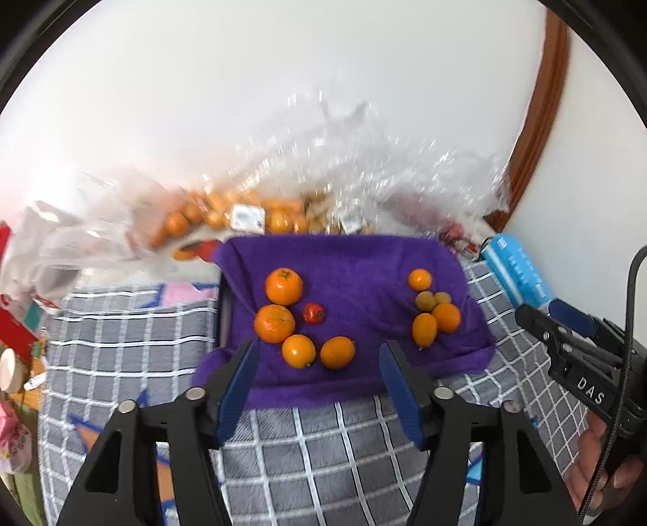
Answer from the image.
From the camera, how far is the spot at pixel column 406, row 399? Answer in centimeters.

About 7.6 centimeters

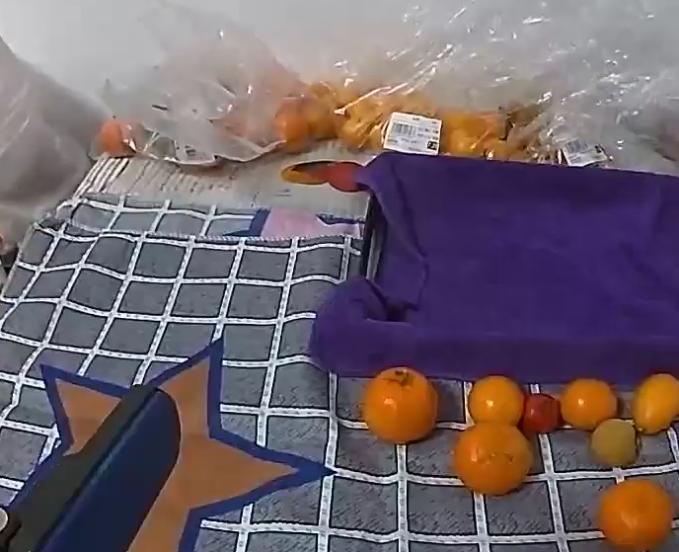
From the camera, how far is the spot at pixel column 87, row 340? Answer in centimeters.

About 40.2 centimeters

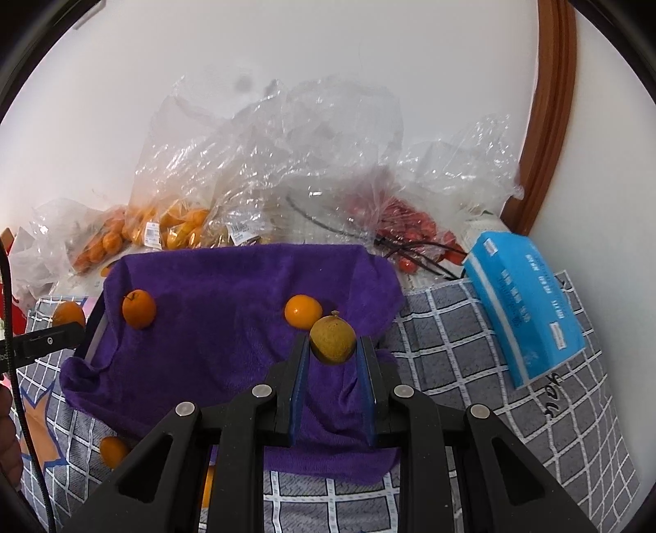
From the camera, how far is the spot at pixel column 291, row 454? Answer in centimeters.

About 14.7 centimeters

